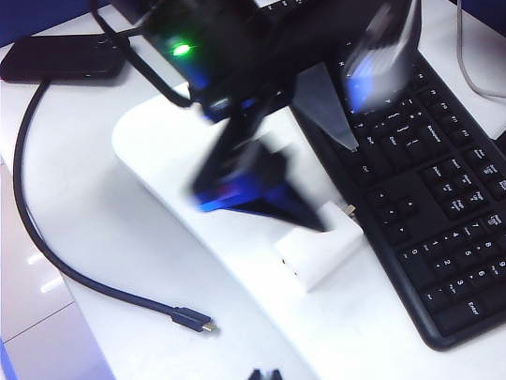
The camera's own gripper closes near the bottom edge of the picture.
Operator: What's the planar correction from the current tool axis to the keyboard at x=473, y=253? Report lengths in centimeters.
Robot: Right: 14.5 cm; down: 13.6 cm
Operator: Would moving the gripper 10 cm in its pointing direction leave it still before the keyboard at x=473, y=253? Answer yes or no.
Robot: Yes
